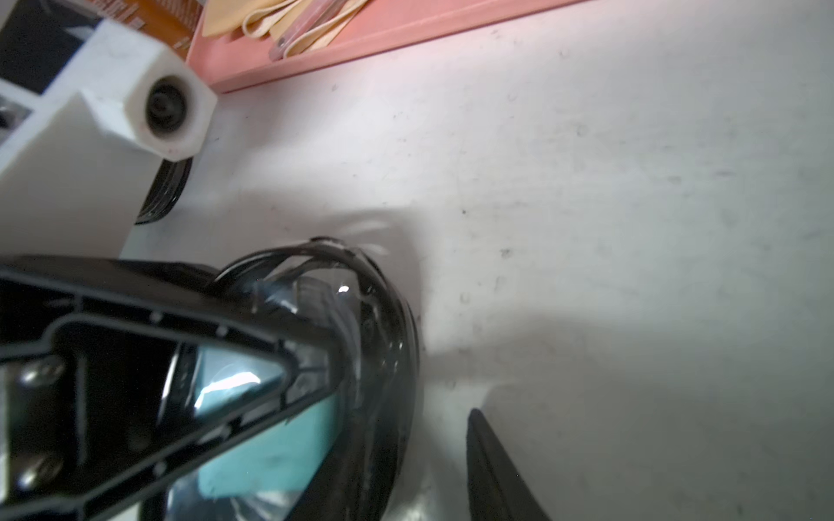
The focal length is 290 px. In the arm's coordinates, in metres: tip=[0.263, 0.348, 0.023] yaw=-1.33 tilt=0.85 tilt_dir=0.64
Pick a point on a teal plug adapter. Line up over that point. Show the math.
Teal plug adapter: at (270, 450)
Spot straight below the gripper: (429, 417)
Error right in the image ≈ -0.039 m
Error up in the image ≈ -0.007 m
Image right, in the arm's axes = (cos(yaw), sin(yaw)) = (cos(-1.33), sin(-1.33)) = (0.238, -0.971)
Image up, in the arm's axes = (-sin(yaw), cos(yaw)) = (0.971, 0.238)
Move = error right × image right + error up × image up = -0.039 × (0.238, -0.971) + (-0.007) × (0.971, 0.238) = (-0.016, 0.036) m
New position = tip + move = (0.263, 0.348) + (-0.016, 0.036) = (0.247, 0.384) m
Length of the move = √((-0.016)² + 0.036²) = 0.039 m
Lined up before moving (within 0.02 m)? 0.039 ≥ 0.02, so no
